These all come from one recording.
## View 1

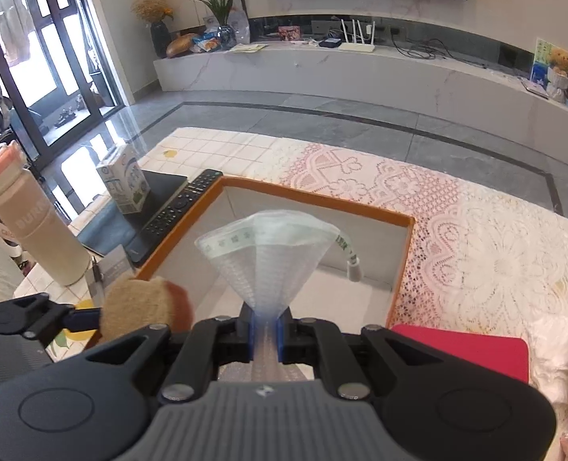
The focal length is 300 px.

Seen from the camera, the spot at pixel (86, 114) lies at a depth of 2.15 m.
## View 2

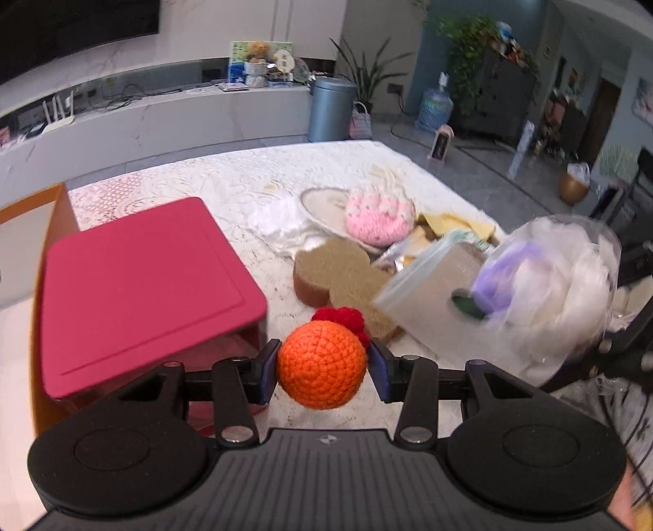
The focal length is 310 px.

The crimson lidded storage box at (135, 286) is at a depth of 0.13 m.
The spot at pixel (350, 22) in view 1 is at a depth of 1.45 m.
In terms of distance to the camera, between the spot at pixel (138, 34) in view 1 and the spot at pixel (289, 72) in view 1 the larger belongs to the spot at pixel (138, 34) in view 1.
